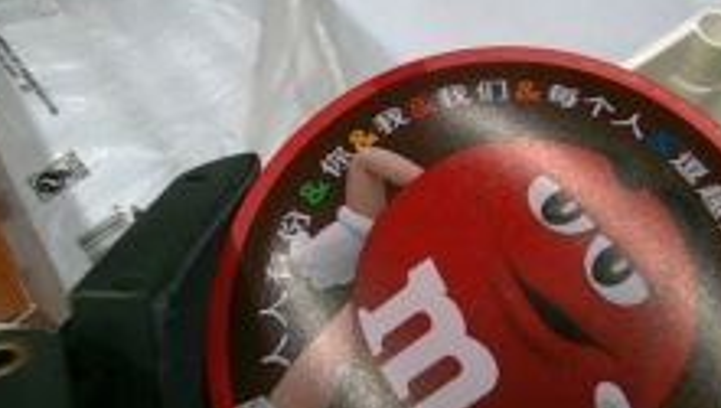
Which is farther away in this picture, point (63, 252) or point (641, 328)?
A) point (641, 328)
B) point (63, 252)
B
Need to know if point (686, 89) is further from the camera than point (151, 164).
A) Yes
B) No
B
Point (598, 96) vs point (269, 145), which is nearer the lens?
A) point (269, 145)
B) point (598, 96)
B
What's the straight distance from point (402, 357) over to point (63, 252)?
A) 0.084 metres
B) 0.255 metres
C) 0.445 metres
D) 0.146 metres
B
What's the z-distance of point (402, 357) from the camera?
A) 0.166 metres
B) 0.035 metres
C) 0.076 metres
C
